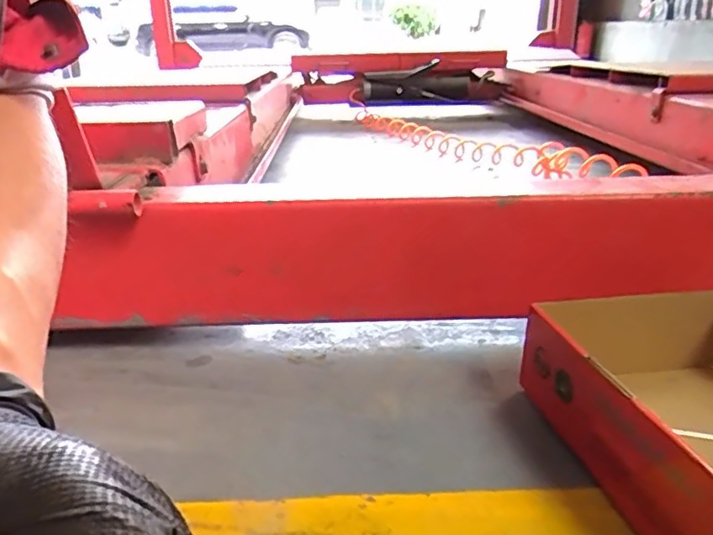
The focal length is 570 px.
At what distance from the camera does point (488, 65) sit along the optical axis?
87.76 inches

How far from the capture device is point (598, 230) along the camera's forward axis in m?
0.64

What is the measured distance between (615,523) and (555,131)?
1.61 meters

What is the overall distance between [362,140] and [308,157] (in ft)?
0.69

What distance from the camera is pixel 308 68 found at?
86.78 inches

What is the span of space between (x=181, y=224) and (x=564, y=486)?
461mm

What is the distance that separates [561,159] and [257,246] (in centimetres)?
88.0

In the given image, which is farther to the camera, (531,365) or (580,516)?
(531,365)

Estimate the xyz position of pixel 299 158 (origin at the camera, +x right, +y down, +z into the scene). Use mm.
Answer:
(-209, -401, 2105)

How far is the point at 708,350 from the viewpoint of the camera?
592 millimetres

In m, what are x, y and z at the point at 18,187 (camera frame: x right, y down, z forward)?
(-0.167, -0.040, 0.283)

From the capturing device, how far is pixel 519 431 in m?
0.53

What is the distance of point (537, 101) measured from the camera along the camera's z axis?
1999 mm

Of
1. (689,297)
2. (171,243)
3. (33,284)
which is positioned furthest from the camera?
(171,243)

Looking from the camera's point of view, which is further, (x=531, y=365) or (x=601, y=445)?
(x=531, y=365)

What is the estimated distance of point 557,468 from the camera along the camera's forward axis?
18.80 inches

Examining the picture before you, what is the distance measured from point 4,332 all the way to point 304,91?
7.342 ft

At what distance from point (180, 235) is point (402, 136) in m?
1.38

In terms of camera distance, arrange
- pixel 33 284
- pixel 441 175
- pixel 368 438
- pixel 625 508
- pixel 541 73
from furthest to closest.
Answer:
pixel 541 73 > pixel 441 175 > pixel 368 438 > pixel 625 508 > pixel 33 284

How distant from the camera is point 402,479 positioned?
47.9 cm

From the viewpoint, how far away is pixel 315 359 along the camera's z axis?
2.153ft

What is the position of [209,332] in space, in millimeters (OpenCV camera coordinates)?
(-181, 80, 706)

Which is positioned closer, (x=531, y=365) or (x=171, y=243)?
(x=531, y=365)
